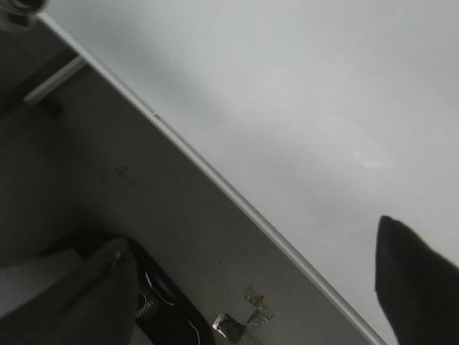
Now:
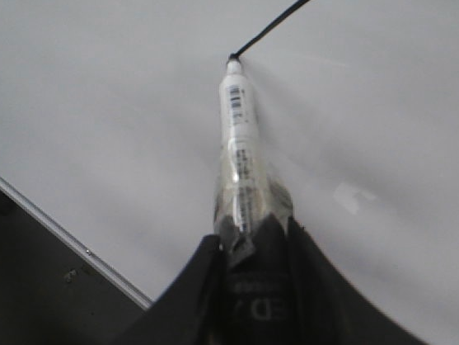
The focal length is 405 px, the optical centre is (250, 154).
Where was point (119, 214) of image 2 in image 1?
[188, 81]
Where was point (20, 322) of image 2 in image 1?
[58, 204]
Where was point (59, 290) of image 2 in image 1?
[95, 185]
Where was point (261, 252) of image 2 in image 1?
on the gripper
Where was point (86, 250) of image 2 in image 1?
[155, 112]
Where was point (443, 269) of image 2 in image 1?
[395, 114]
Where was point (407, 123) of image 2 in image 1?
[388, 16]
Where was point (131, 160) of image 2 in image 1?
[206, 38]
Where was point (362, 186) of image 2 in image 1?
[356, 58]
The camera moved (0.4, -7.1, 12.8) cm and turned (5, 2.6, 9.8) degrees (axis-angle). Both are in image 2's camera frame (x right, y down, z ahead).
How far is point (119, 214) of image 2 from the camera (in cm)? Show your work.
Match in image 1: (188, 81)
Lens distortion: small
Corrected for the turn = (188, 81) rotated by (-5, -2.6, -9.8) degrees = (161, 129)
Parallax in y = 129 − 214 = -85 px
Pixels from centre = 129 − 154 = -25 px
Depth = (focal length × move down − pixels from centre × move ahead) / parallax = (405 × (-7.1) − (-25) × 12.8) / (-85) = (-2875.5 − (-320)) / (-85) = -2555.5 / (-85) = 30.1 cm
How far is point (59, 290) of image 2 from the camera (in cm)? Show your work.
Match in image 1: (95, 185)
Lens distortion: small
Corrected for the turn = (95, 185) rotated by (-5, -2.6, -9.8) degrees = (82, 250)
Parallax in y = 250 − 290 = -40 px
Pixels from centre = 250 − 154 = 96 px
Depth = (focal length × move down − pixels from centre × move ahead) / parallax = (405 × (-7.1) − 96 × 12.8) / (-40) = (-2875.5 − 1228.8) / (-40) = -4104.3 / (-40) = 102.6 cm
